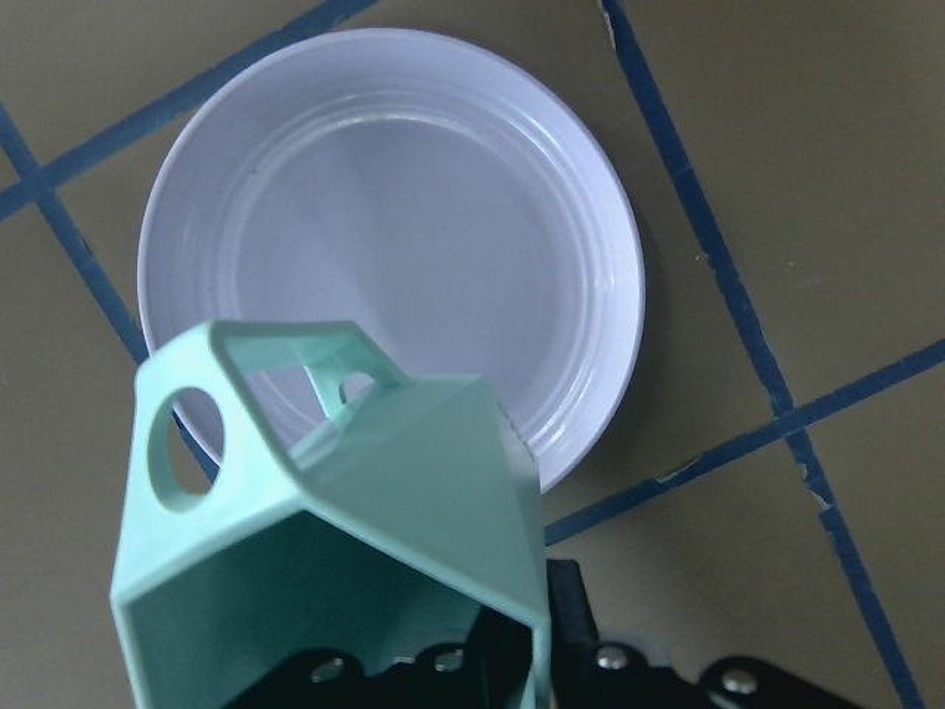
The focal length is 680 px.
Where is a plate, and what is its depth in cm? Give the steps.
Location: (443, 222)
Edges: (170, 149), (644, 313)
Size in pixels = √((644 - 170)² + (313 - 149)²) = 502 px
Physical size ≈ 19.3 cm
Distance = focal length × physical size / size in pixels = 680 × 19.3 / 502 = 26.1 cm
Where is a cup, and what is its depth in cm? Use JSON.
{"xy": [340, 545], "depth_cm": 19.6}
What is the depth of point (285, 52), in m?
0.25
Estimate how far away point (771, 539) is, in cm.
32.0
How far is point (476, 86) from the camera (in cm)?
26.4
